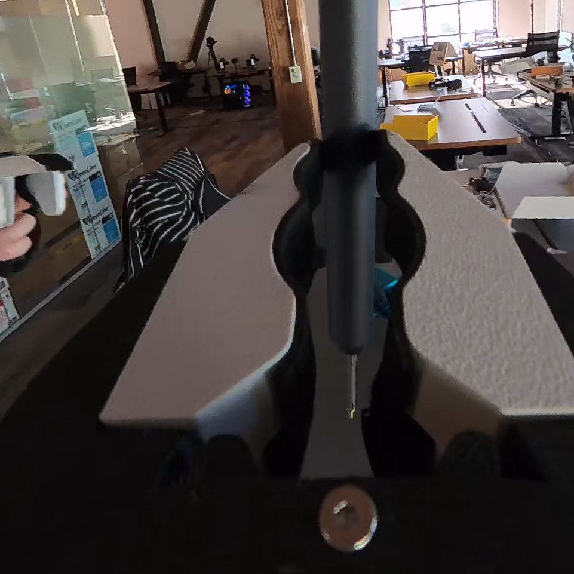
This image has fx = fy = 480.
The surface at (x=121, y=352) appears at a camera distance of 8.1 centimeters.
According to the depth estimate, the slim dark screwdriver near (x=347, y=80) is 12.1 centimeters from the camera.
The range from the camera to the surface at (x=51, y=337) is 293.5 centimeters.
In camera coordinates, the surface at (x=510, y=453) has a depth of 6.5 centimeters.
